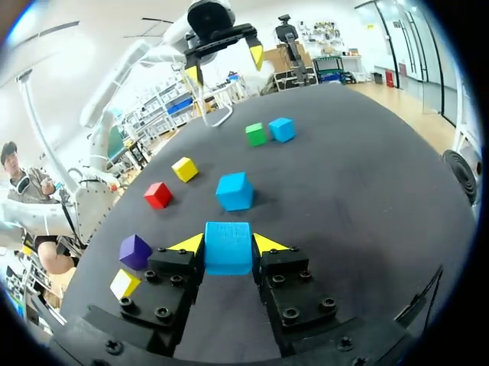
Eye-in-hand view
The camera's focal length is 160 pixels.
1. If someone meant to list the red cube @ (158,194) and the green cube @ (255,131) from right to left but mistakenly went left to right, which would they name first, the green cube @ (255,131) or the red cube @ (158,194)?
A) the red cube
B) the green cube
A
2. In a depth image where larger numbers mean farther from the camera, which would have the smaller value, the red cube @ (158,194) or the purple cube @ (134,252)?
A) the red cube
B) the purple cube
B
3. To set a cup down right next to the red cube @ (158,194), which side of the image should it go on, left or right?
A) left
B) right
A
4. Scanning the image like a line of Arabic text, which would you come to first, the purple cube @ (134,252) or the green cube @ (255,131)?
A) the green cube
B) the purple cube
A
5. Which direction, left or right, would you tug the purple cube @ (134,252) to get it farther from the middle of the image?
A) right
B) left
B
